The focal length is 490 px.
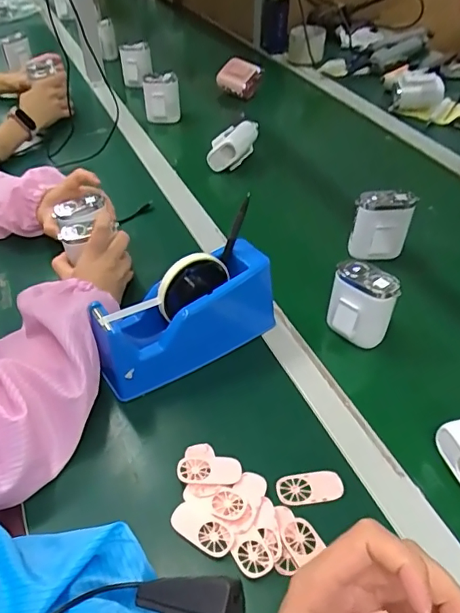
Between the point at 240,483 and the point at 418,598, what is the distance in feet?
0.706

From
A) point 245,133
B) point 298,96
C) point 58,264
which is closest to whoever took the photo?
point 58,264

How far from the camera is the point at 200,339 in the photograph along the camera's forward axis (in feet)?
1.718

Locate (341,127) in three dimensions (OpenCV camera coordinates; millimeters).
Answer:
(328, -532, 1607)

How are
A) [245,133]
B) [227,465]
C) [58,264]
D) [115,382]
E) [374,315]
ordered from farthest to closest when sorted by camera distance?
[245,133] > [58,264] > [374,315] > [115,382] > [227,465]

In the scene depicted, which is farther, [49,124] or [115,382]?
[49,124]

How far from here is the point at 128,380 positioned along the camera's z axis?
496 millimetres

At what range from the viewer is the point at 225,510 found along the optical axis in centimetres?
40.7

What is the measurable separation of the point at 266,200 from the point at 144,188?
1091 millimetres

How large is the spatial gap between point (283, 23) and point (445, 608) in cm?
134.9

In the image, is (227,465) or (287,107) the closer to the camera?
(227,465)

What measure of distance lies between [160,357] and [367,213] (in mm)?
331

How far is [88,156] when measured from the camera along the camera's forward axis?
931mm

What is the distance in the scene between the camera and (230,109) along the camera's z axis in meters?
1.132

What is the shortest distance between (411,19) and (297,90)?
35.5 centimetres

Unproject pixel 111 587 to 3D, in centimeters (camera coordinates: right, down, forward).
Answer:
(-8.4, 20.0, 31.9)

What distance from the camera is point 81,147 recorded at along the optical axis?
0.954m

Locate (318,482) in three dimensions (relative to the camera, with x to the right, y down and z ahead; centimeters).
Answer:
(8.0, 16.0, 43.5)

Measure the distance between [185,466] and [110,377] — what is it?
12.6cm

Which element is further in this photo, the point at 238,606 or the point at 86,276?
the point at 86,276

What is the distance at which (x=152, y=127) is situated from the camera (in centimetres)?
107.3

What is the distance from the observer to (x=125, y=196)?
798 millimetres

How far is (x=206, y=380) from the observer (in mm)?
539
